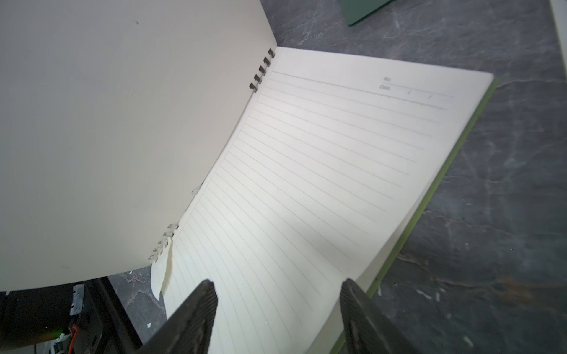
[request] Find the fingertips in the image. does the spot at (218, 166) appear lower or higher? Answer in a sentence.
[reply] The spot at (218, 166) is higher in the image.
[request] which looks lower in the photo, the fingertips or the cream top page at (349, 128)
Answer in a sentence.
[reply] In the photo, the fingertips appear lower than the cream top page at (349, 128).
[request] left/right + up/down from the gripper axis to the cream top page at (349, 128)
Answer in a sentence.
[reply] Aligning the claw with the cream top page at (349, 128) in gripper coordinates takes 2.0 inches to the right and 2.0 inches up.
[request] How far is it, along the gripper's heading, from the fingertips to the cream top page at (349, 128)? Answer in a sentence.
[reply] For the fingertips to be even with the cream top page at (349, 128), the arm must advance 3.3 inches.
